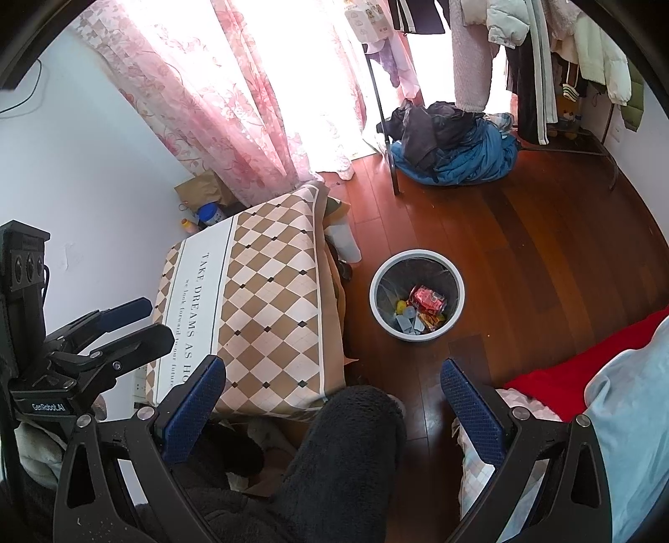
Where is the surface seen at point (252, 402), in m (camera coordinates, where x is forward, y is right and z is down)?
(0.461, -0.158, 0.237)

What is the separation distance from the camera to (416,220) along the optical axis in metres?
1.024

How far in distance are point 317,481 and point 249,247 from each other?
1.845 ft

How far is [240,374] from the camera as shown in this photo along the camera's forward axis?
49.9cm

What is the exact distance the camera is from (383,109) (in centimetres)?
101.1

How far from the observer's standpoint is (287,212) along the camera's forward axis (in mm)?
662

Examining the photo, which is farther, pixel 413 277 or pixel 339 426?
pixel 413 277

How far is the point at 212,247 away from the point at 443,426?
906 millimetres

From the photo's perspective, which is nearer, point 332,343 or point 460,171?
point 332,343

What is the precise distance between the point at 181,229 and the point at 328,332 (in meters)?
1.221

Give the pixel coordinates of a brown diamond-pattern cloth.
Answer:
[251, 300]

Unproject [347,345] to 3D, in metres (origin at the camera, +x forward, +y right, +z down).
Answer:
(0.900, 0.055, 0.219)

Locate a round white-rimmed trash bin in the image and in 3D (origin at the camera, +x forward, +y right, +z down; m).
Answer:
[416,254], at (0.666, 0.226, -0.079)

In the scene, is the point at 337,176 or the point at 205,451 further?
the point at 337,176

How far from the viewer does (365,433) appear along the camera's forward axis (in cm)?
32.8

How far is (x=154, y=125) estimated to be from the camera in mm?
877

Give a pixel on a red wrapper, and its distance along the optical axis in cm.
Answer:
(426, 298), 72.7 cm

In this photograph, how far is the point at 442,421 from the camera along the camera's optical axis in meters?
0.678

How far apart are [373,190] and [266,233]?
71.4cm

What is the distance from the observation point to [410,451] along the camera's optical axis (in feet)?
2.189
